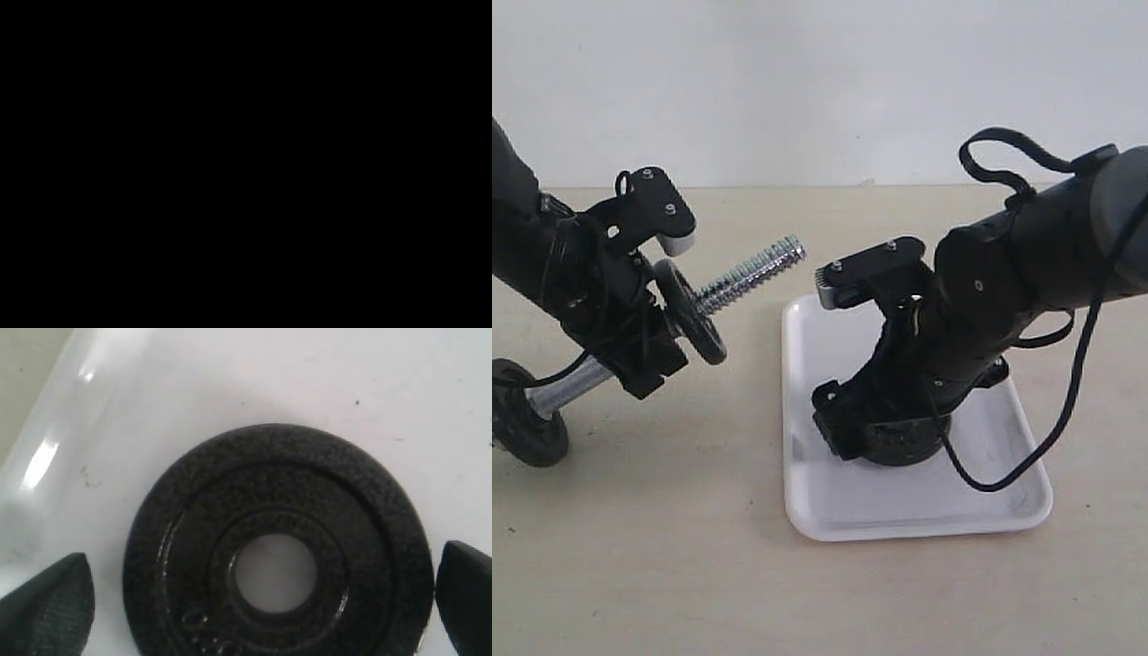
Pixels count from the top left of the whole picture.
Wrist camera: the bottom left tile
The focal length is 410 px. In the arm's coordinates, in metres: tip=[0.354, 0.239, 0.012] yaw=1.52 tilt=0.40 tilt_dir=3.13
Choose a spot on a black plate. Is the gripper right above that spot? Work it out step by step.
Black plate: pixel (278, 562)
Going straight down, the gripper lands at: (262, 567)
Gap right in the image ≈ 0.005 m
Gap up in the image ≈ 0.002 m
Image right, in the arm's axes = (cos(yaw), sin(yaw)) = (cos(1.52), sin(1.52)) = (0.051, 0.999)
Image up, in the arm's axes = (-sin(yaw), cos(yaw)) = (-0.999, 0.051)
Move = gap right × image right + gap up × image up = 0.005 × (0.051, 0.999) + 0.002 × (-0.999, 0.051) = (-0.002, 0.005) m
Target = tip + move = (0.354, 0.239) + (-0.002, 0.005) = (0.352, 0.244) m
Distance to move = √((-0.002)² + 0.005²) = 0.005 m
Lined up (within 0.02 m)? 0.005 < 0.02, so yes
